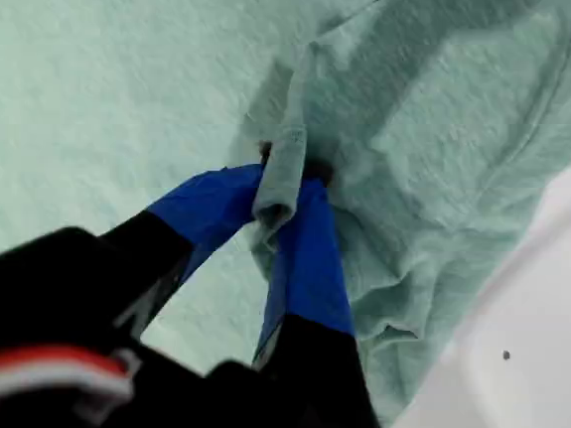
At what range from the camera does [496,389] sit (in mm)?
213

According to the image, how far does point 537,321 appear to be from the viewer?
196 millimetres

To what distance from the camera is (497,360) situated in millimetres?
209

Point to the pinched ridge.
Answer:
(282, 180)

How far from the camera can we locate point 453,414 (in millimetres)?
223

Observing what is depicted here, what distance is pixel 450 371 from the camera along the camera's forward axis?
21.9 cm

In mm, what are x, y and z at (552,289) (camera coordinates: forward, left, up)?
(190, -104, -29)

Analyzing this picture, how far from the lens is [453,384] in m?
0.220

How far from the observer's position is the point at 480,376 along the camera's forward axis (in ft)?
0.703

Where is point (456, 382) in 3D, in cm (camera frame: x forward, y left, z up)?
(21.9, -7.7, -7.6)

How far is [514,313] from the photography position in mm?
199
